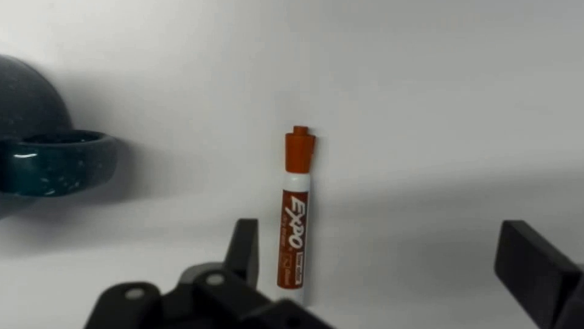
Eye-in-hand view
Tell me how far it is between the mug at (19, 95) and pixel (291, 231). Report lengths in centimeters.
16.7
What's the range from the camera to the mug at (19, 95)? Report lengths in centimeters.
22.7
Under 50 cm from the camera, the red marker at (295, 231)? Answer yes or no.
Yes.
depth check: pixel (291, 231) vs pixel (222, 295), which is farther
pixel (291, 231)
